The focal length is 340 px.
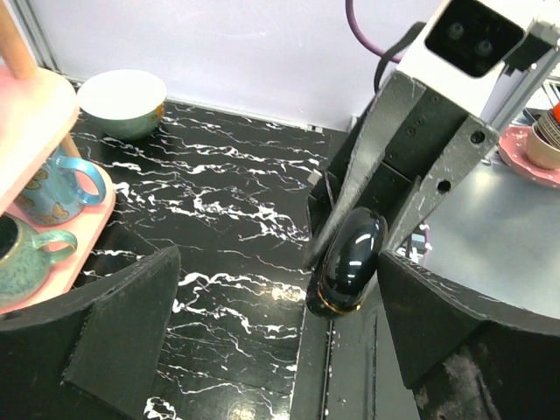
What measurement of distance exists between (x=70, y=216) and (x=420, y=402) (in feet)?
1.730

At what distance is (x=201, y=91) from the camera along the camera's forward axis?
799 millimetres

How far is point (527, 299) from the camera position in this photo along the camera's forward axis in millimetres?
541

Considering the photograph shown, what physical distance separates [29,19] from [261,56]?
0.498m

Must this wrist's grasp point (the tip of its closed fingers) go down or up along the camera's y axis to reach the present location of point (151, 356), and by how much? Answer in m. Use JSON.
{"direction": "down", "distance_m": 0.031}

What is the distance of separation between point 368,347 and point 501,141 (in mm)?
604

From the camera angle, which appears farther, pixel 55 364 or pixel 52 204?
pixel 52 204

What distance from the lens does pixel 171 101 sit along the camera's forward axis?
74.7 cm

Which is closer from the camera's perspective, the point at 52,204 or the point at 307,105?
the point at 52,204

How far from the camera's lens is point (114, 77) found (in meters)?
0.663

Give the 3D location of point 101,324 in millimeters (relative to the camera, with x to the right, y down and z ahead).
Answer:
(-45, 28, 85)

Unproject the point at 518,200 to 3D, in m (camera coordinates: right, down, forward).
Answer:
(0.476, -0.025, 0.678)

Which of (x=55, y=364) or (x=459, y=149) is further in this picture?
(x=459, y=149)

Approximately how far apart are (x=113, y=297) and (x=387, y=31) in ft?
2.303

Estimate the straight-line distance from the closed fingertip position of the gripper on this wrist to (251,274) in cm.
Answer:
37.6

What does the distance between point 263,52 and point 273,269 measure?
45.9 cm

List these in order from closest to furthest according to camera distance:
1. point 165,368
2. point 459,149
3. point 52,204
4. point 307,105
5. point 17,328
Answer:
point 17,328 → point 459,149 → point 165,368 → point 52,204 → point 307,105

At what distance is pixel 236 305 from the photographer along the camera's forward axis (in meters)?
0.483

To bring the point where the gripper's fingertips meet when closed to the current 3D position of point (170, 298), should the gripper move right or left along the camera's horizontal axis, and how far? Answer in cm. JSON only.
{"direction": "left", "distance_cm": 4.4}

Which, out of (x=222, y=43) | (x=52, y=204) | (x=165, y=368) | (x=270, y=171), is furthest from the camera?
(x=222, y=43)

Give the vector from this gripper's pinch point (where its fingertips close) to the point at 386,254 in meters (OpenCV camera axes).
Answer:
(0.045, -0.002, -0.008)

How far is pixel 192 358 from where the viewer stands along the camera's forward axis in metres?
0.434

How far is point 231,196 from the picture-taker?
603mm

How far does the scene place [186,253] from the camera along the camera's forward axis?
524 millimetres

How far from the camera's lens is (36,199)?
445 mm

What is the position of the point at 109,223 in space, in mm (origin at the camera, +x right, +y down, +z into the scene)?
(-273, 16, 541)

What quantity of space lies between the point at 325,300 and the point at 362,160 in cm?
8.3
